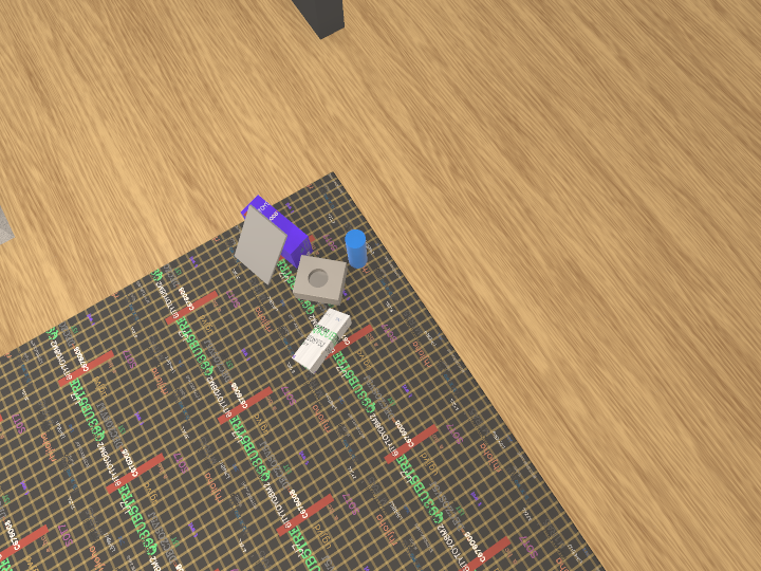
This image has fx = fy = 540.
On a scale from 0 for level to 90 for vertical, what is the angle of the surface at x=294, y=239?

1°

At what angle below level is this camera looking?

73°

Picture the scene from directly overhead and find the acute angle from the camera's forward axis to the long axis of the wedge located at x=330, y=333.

36°

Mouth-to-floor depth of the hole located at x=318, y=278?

0.012 m

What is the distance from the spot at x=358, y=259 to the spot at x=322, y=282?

0.061 m

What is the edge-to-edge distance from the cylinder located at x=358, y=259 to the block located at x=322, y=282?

0.007 m

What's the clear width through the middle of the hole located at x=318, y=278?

0.028 m

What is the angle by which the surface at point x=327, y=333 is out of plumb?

41°

